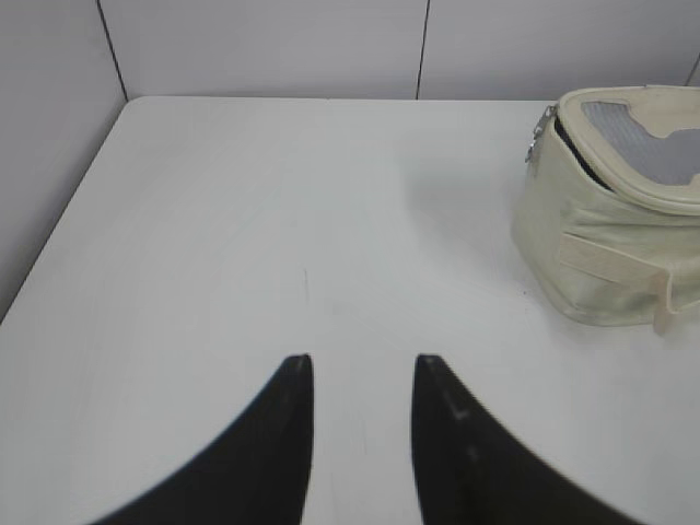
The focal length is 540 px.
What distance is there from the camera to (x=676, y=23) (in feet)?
2.116

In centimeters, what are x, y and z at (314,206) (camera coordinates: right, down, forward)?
(-3.7, -3.9, 50.7)

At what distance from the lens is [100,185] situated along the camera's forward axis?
52.3cm

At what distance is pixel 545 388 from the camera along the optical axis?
1.218 feet

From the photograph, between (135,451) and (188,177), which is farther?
(188,177)

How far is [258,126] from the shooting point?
0.605m

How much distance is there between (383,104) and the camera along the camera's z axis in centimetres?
65.3

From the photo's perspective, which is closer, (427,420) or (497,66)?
(427,420)

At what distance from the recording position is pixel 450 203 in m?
0.514

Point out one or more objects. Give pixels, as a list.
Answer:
- metal slider (537, 133)

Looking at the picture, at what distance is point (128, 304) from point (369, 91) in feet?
1.336

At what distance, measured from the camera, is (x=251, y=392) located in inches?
14.29

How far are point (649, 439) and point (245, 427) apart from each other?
346 millimetres

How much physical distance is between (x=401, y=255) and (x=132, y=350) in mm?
223

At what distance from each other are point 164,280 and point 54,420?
0.128m

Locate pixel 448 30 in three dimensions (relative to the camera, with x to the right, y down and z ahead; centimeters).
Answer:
(11.3, -25.6, 63.5)

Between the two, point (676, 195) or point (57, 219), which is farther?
point (57, 219)

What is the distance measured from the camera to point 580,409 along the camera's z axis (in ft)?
1.184
